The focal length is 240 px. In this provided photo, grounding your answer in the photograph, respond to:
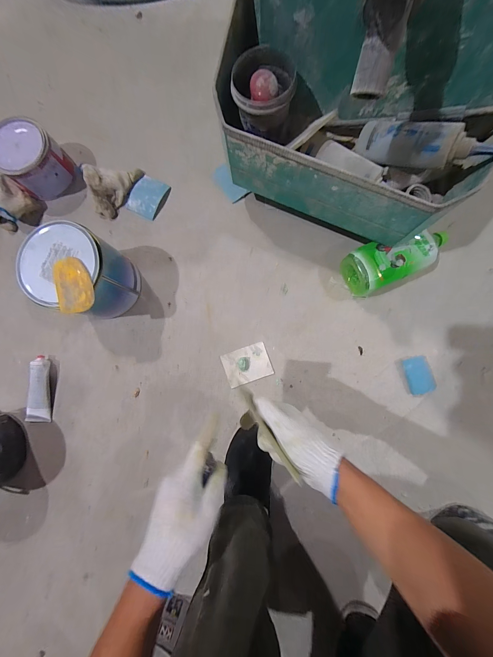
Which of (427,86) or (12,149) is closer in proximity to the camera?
(427,86)

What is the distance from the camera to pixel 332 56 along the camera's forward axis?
1.147 ft

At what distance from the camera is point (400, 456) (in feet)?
1.657

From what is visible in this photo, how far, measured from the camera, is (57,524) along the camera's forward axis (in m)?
0.517

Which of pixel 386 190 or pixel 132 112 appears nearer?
pixel 386 190

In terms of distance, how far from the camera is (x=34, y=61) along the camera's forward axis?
25.33 inches

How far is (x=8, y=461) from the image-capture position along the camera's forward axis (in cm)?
49.3

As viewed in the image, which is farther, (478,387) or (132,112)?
(132,112)

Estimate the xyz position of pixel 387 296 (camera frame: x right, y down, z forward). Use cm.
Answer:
(31.0, -7.1, 53.1)

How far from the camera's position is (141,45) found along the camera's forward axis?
0.623 metres

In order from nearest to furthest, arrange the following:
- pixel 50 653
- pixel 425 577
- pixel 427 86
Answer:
pixel 425 577 < pixel 427 86 < pixel 50 653

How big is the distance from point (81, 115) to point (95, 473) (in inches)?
34.65

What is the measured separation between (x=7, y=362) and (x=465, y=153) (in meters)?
0.923

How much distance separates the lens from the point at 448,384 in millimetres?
511

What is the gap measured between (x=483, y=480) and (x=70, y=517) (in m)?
0.873

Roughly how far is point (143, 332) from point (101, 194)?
331 millimetres

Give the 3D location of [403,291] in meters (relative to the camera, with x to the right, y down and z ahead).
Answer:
(0.345, -0.080, 0.531)

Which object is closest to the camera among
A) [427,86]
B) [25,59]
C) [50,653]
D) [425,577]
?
[425,577]

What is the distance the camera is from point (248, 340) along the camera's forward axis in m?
0.537

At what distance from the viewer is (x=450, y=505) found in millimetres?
491

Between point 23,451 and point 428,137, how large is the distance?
36.29 inches

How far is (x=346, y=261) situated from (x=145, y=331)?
464 mm

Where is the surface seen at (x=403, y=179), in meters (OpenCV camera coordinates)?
(0.250, -0.238, 0.386)
